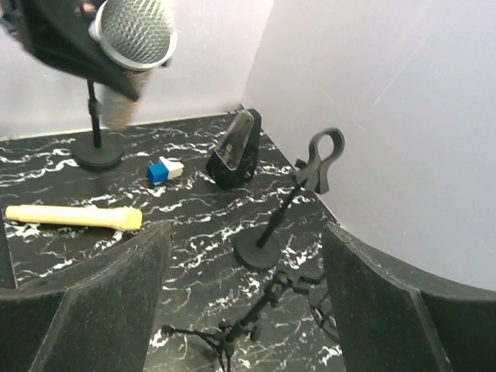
Tell me whether the glitter-handled microphone at (135, 32) is left or right of the tripod stand at (221, 341) in the image.
Answer:
left
Judging by the image, which way, down or up, should the glitter-handled microphone at (135, 32) go to reach the tripod stand at (221, 341)?
Answer:
down
Would the fingertips undershoot the glitter-handled microphone at (135, 32) if the gripper advanced 6 in? Reply YES or NO.
Answer:
NO
The glitter-handled microphone at (135, 32) is the target. Does the tripod stand at (221, 341) need to go farther from the camera or closer to it to reach it? Answer with one word.
Answer:
closer
